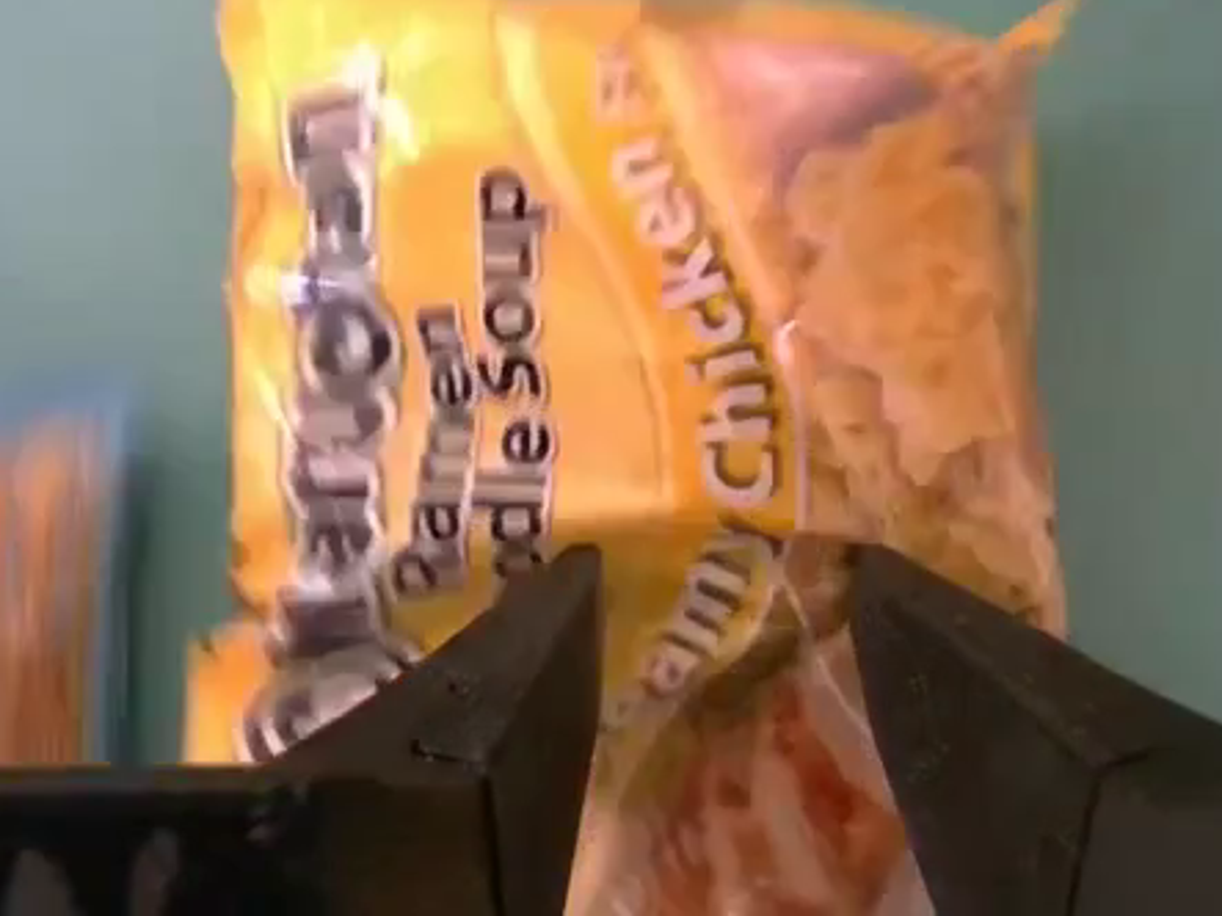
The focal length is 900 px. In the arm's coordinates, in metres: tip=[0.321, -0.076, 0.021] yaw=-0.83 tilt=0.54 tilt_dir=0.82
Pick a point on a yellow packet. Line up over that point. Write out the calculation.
Yellow packet: at (641, 337)
Where the gripper would land: (730, 584)
Error right in the image ~ -0.010 m
Error up in the image ~ 0.029 m
Image right, in the arm's axes = (cos(yaw), sin(yaw)) = (cos(-0.83), sin(-0.83)) = (0.675, -0.738)
Image up, in the arm's axes = (-sin(yaw), cos(yaw)) = (0.738, 0.675)
Move = error right * image right + error up * image up = -0.010 * (0.675, -0.738) + 0.029 * (0.738, 0.675) = (0.015, 0.027) m
New position = tip + move = (0.321, -0.076) + (0.015, 0.027) = (0.336, -0.049) m
Distance to move = sqrt(0.015**2 + 0.027**2) = 0.031 m
Lined up before moving (within 0.02 m)? 0.031 >= 0.02, so no
